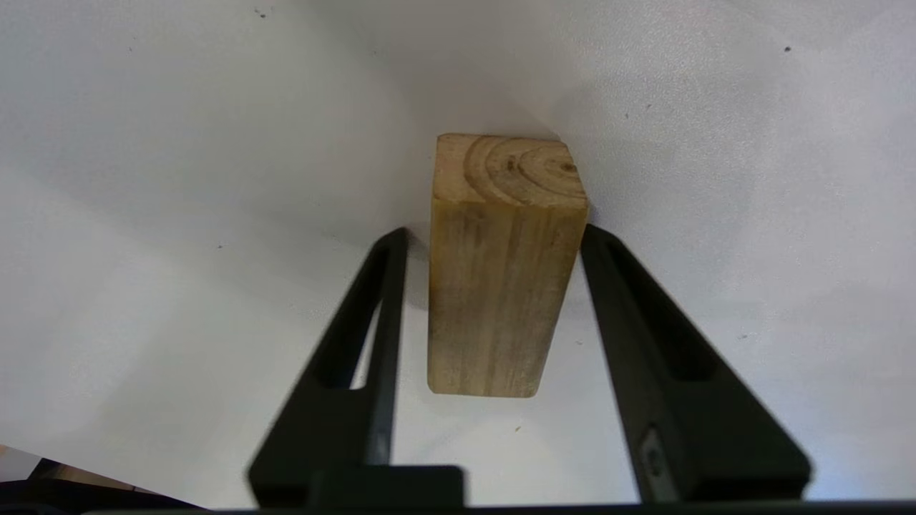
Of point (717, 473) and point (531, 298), point (717, 473) is higher.
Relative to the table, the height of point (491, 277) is 1.0 inches.
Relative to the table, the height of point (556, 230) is 1.0 inches.
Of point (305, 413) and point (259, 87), point (305, 413) is higher.
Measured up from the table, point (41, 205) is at 0.0 inches.
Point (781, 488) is 2.8 inches above the table.
